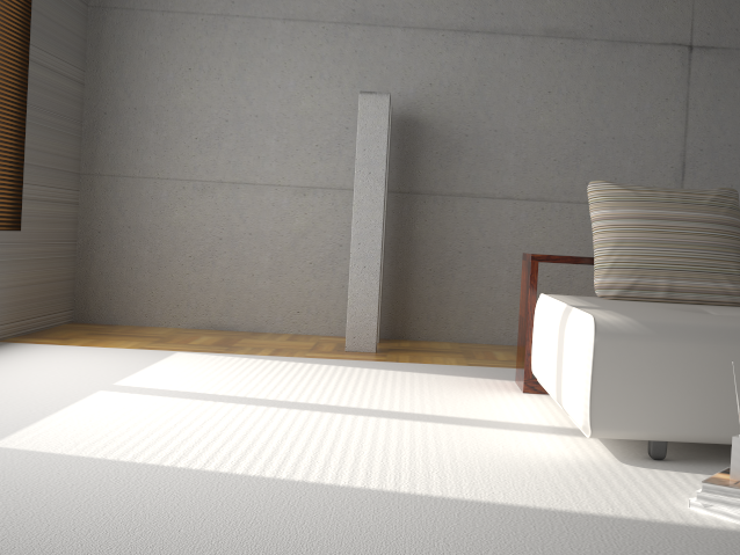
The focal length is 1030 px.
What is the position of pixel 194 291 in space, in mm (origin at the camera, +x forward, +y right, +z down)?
(7678, -1283, 101)

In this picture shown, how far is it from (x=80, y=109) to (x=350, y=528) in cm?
563

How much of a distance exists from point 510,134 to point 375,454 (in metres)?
4.39

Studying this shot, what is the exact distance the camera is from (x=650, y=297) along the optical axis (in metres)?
4.84

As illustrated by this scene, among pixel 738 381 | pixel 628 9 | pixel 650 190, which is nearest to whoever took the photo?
pixel 738 381

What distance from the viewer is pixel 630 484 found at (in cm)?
330

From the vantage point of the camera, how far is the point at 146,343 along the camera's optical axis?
21.7ft

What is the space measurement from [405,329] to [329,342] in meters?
0.69

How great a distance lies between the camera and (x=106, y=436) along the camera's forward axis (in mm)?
3745

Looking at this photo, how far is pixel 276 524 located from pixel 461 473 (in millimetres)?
852

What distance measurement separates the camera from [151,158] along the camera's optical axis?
25.1 ft

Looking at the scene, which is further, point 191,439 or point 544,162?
point 544,162

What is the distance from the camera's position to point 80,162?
7.67 meters

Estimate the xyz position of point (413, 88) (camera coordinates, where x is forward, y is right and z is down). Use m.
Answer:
(7.55, 0.32, -1.40)

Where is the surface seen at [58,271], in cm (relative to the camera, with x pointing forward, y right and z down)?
(735, -216, -4)

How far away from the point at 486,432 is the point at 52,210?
164 inches

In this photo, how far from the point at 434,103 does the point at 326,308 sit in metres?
1.72

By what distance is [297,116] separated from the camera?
7597mm

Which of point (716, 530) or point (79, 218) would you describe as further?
point (79, 218)

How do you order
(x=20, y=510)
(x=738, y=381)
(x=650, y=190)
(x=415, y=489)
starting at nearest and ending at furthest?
(x=20, y=510) < (x=415, y=489) < (x=738, y=381) < (x=650, y=190)

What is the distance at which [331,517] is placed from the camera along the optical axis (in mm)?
2801

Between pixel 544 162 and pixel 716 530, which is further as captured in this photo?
pixel 544 162

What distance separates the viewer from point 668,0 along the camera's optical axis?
7.45 meters
